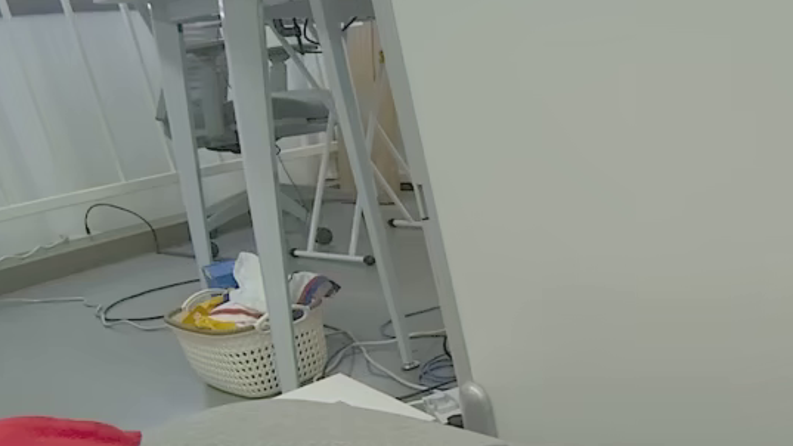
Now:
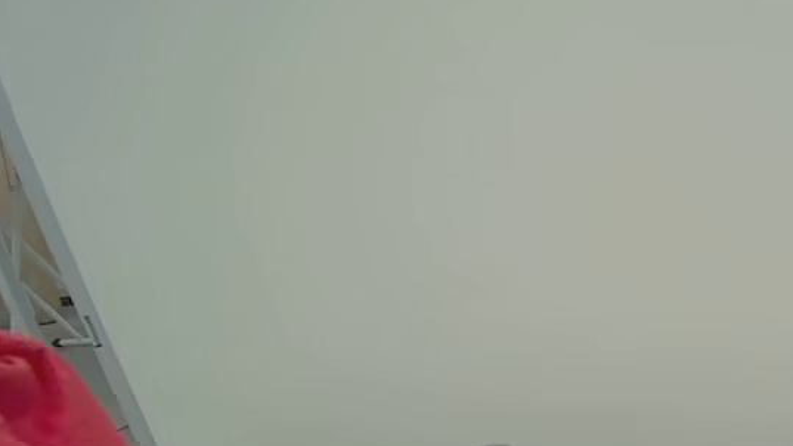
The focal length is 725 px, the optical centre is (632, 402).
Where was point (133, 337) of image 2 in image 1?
[459, 215]
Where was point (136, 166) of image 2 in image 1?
[493, 12]
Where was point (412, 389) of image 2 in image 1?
[756, 324]
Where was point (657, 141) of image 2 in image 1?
out of view
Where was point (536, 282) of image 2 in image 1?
out of view
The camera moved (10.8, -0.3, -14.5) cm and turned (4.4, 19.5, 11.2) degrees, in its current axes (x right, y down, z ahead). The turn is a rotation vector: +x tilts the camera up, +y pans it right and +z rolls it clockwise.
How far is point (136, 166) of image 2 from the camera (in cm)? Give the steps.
In image 1: (493, 12)
Lens distortion: too large to triangulate
Depth by eye ≈ 65.4 cm
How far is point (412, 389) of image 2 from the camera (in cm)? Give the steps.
In image 1: (756, 324)
Lens distortion: small
With the camera's turn undone = (756, 324) rotated by (-4.4, -19.5, -11.2) degrees = (496, 382)
Parallax in x = 496 − 412 = 84 px
Pixels from centre = 496 − 632 = -136 px
Depth = (focal length × move right − pixels from centre × move ahead) / parallax = (725 × 10.8 − (-136) × (-14.5)) / 84 = (7830 − 1972) / 84 = 5858 / 84 = 69.7 cm
